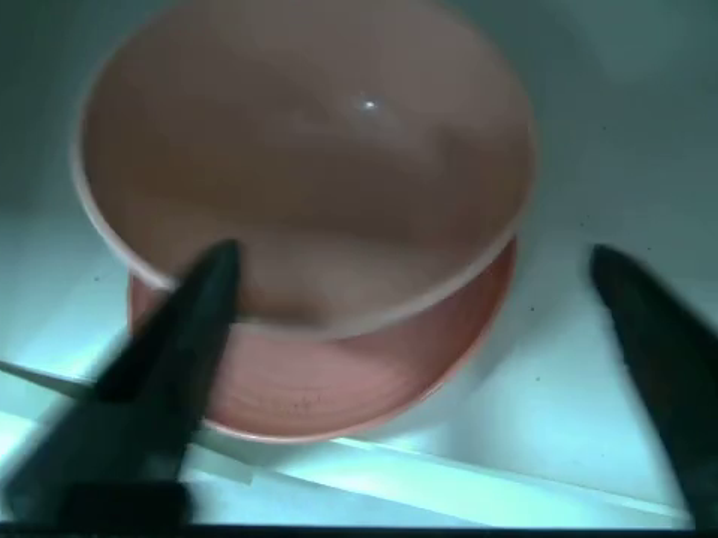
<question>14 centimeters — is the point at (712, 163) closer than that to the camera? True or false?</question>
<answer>false</answer>
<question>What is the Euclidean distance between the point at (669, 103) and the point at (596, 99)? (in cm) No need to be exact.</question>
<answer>4 centimeters</answer>
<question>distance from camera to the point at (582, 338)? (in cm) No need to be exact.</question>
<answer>19 centimeters</answer>
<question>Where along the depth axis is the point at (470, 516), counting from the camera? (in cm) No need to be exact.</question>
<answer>18 centimeters</answer>
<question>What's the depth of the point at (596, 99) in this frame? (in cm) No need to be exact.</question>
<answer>26 centimeters</answer>
